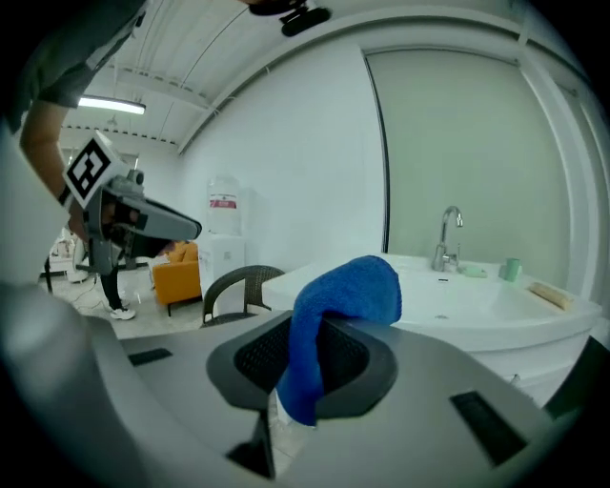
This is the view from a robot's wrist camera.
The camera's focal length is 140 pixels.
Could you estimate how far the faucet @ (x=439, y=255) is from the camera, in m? 0.477 m
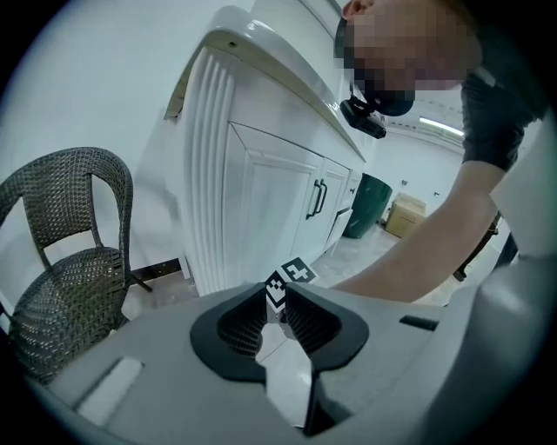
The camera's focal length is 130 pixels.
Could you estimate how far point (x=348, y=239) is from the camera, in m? 1.336 m
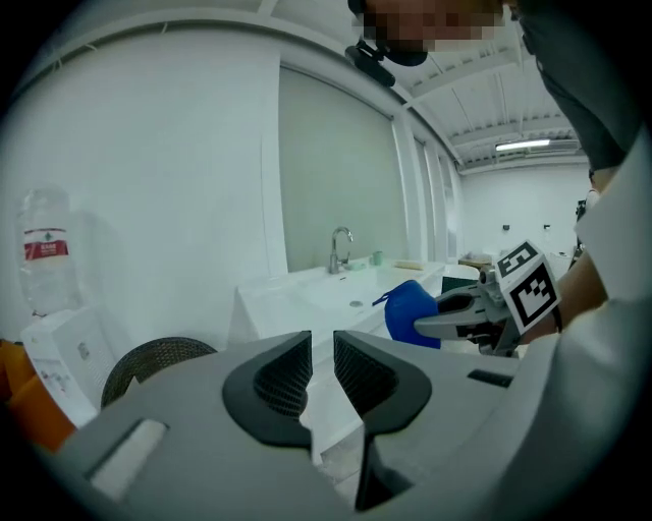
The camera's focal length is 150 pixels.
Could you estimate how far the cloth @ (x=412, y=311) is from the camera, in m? 0.202 m
